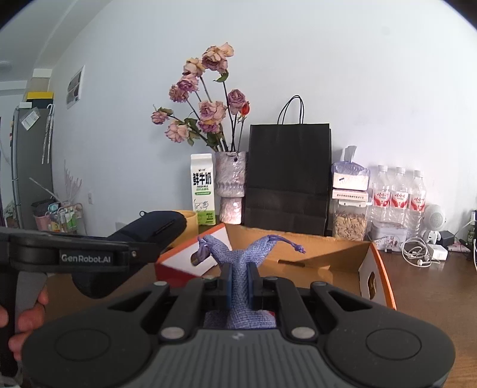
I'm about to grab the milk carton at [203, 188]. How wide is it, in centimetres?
About 7 centimetres across.
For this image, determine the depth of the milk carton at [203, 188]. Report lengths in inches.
28 inches.
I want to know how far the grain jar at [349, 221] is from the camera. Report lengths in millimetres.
I'd say 552 millimetres.
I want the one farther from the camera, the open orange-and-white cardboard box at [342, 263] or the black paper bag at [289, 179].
I think the black paper bag.
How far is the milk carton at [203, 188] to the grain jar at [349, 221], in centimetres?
approx 45 centimetres
